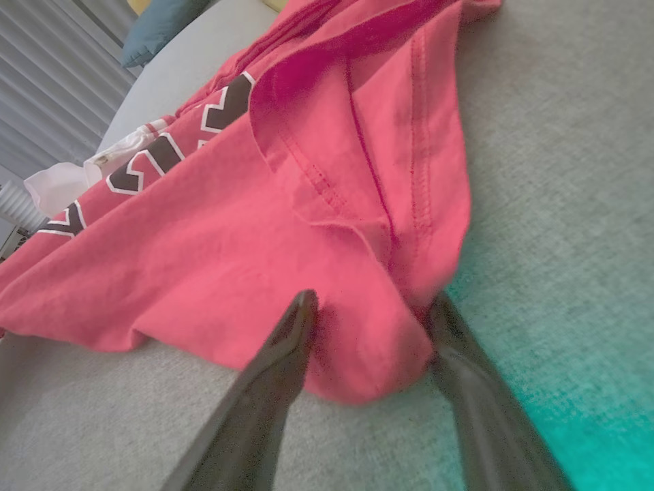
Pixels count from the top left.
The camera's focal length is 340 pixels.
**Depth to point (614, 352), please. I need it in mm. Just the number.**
65

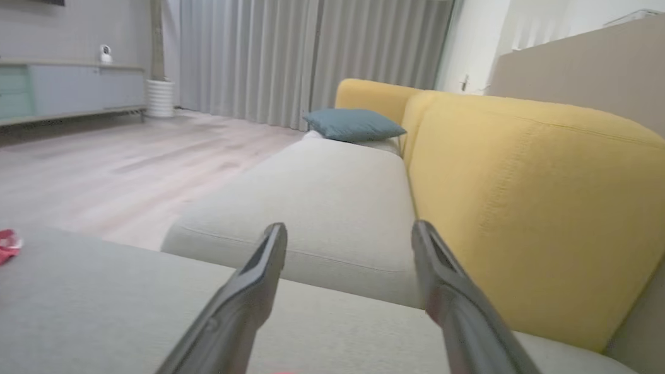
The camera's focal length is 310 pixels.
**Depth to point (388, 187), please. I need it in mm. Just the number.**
1013

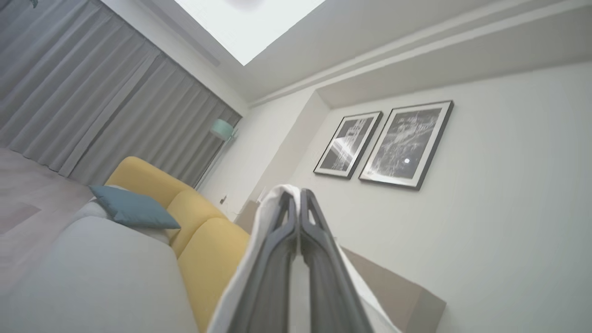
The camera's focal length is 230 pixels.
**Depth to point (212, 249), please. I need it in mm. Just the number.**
1239

